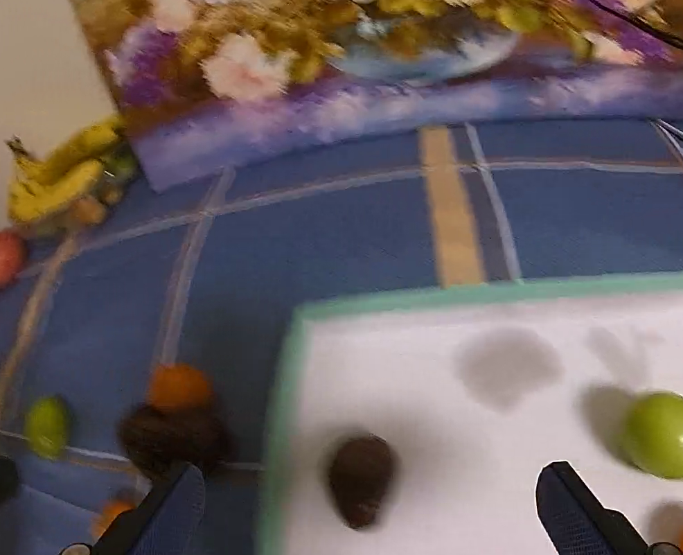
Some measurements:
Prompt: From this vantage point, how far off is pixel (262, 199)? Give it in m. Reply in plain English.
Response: The camera is separated from pixel (262, 199) by 0.356 metres.

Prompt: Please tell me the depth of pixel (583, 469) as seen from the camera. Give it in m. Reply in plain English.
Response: Looking through the camera, pixel (583, 469) is about 0.160 metres away.

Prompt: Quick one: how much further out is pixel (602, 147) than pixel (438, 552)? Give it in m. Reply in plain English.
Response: Pixel (602, 147) is farther from the camera than pixel (438, 552) by 0.141 metres.

